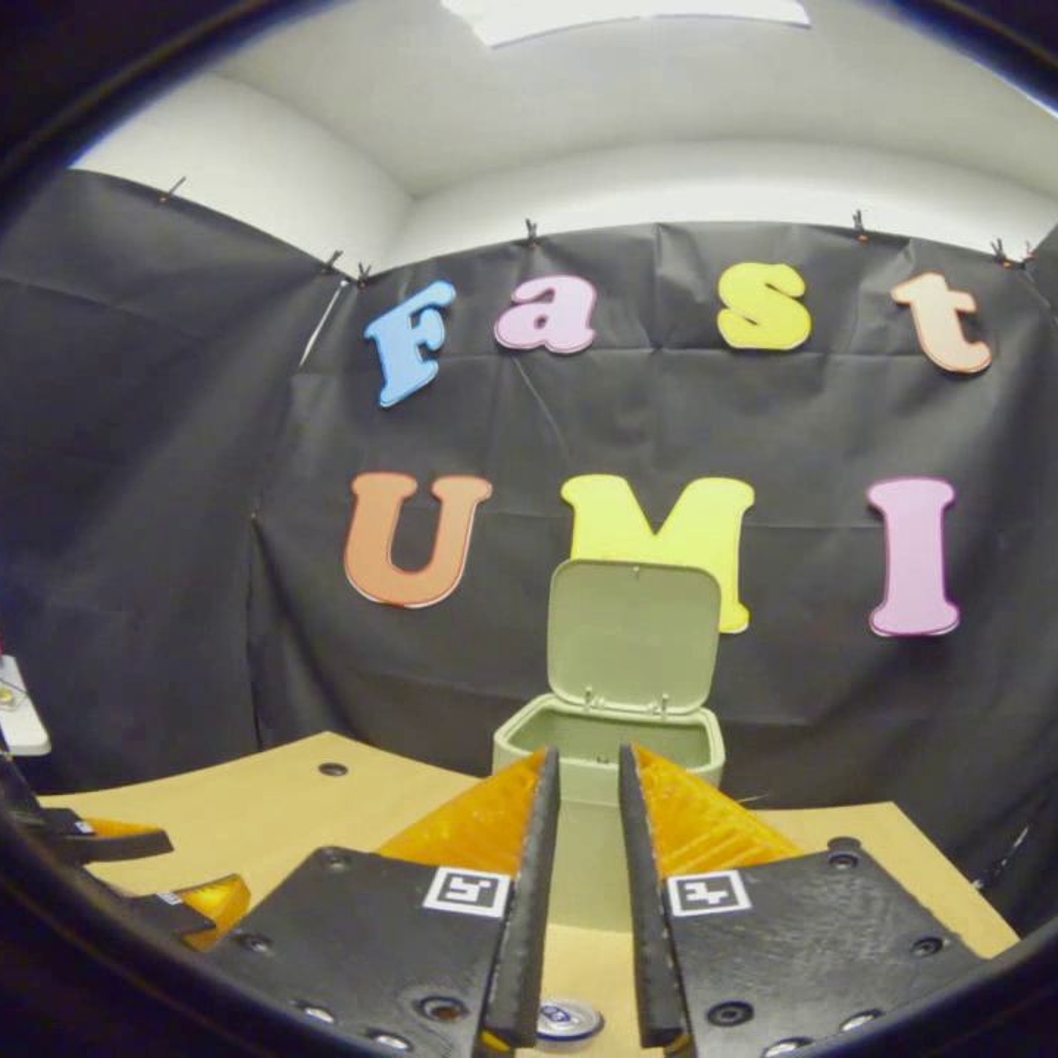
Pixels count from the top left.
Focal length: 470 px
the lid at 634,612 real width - 0.192 metres
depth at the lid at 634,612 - 0.521 metres
